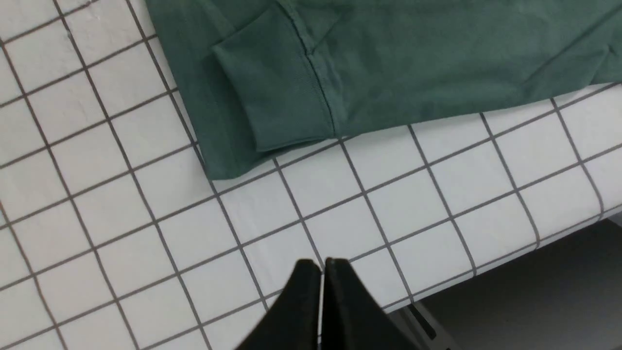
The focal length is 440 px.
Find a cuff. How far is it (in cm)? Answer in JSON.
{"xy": [277, 97], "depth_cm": 30.5}
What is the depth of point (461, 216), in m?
0.316
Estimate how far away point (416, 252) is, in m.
0.317
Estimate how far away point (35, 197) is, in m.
0.307
